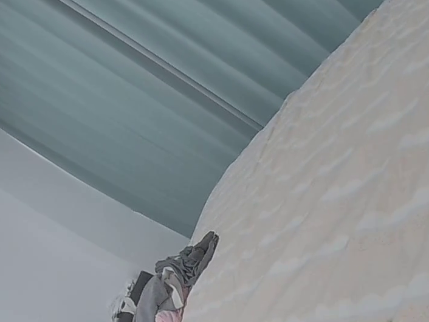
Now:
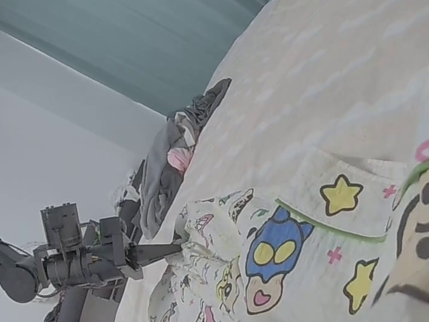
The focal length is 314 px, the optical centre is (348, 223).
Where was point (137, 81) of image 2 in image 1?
[135, 193]
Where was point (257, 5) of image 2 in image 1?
[251, 131]
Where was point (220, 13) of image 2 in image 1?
[213, 135]
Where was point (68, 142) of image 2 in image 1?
[66, 250]
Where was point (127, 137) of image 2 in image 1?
[125, 247]
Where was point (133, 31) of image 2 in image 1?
[129, 147]
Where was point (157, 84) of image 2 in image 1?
[155, 197]
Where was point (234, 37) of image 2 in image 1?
[228, 158]
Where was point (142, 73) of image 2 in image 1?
[140, 186]
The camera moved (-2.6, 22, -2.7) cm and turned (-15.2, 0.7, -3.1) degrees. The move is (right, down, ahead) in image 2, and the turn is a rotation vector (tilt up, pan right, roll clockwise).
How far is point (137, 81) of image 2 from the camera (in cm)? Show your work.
Match in image 1: (135, 193)
Lens distortion: too large to triangulate
Depth by eye ≈ 207.3 cm
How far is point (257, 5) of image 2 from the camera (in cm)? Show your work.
Match in image 1: (251, 131)
Lens distortion: too large to triangulate
Depth by eye ≈ 143.1 cm
